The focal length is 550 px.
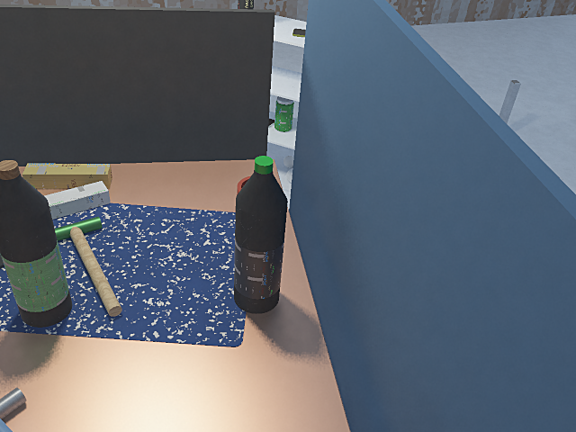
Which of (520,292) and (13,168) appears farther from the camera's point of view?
(13,168)

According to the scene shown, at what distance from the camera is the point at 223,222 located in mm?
1251

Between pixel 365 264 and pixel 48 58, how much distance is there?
0.997 meters

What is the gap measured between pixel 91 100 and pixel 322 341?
0.934 metres

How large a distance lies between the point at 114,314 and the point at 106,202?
0.349 m

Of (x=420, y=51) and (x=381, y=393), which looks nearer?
(x=420, y=51)

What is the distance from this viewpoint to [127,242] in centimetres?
117.4

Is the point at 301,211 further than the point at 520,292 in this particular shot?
Yes

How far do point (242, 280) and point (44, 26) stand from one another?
0.849 meters

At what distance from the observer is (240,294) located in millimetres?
1027

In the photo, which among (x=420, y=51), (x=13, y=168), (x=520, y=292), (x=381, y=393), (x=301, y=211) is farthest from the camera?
(x=301, y=211)

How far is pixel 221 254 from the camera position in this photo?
1.167 meters

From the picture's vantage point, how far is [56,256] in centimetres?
92.8

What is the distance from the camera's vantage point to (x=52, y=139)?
60.55 inches

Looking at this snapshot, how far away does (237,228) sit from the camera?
0.948 meters

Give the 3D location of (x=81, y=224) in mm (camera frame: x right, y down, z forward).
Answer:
(-436, 18, 1171)

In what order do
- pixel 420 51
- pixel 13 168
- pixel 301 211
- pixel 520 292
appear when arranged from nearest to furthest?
pixel 520 292
pixel 420 51
pixel 13 168
pixel 301 211

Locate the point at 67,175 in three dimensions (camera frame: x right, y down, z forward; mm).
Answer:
(-511, -95, 1289)

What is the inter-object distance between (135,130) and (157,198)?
0.348m

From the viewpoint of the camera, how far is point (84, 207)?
1243 millimetres

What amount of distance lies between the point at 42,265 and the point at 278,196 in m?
0.401

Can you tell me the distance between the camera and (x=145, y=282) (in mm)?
1087

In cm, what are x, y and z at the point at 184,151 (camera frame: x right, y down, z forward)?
(-30.3, -19.0, 163.3)
